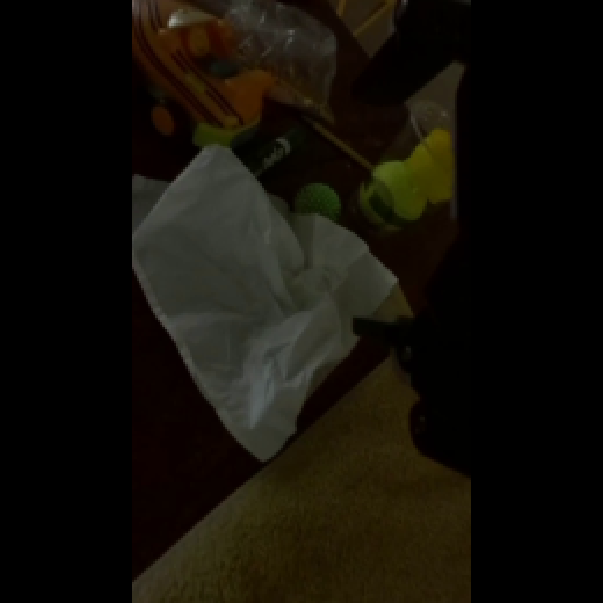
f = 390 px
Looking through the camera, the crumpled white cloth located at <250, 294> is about 0.265m away.
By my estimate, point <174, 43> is 0.264m from the camera.
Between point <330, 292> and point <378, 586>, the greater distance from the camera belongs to point <330, 292>.
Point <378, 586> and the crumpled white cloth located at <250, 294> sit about 0.185m from each other.
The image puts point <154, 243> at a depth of 0.240m.
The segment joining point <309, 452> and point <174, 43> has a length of 0.283m.
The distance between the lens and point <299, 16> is 0.382m.
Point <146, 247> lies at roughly 0.238m from the camera.
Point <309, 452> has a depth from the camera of 0.243m.
